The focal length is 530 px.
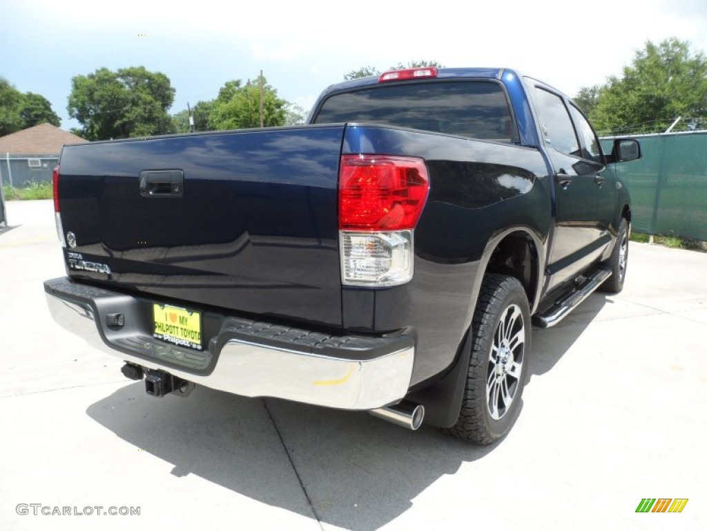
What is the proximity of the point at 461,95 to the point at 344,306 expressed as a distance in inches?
80.4

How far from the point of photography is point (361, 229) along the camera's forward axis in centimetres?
184

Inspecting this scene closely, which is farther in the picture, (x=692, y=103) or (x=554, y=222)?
(x=692, y=103)

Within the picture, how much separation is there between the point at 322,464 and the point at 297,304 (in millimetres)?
1013

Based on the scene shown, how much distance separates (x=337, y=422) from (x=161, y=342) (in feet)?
3.62

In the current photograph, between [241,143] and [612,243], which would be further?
[612,243]

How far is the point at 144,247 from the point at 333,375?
1.17m

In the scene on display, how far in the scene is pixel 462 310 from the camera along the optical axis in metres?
2.24

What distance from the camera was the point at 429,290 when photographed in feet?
6.63

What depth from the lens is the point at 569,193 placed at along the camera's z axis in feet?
11.4

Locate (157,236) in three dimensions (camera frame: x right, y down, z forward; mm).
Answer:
(-872, -128, 2359)

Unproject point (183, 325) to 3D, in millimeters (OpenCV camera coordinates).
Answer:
(-748, 263, 2328)

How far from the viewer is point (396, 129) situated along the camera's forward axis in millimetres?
1947

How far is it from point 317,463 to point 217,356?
886 millimetres

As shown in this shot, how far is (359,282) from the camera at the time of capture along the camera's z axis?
186 cm

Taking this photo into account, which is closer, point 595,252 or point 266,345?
point 266,345

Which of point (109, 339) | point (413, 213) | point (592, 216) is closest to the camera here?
point (413, 213)

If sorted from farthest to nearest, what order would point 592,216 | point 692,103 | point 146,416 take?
point 692,103, point 592,216, point 146,416

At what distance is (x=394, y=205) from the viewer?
1.86m

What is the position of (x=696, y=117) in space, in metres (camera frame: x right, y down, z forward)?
(24.42, -10.55, 37.72)

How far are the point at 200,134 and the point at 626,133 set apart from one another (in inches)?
1467

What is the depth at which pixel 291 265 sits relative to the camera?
1.98 metres

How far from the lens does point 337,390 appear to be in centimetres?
185
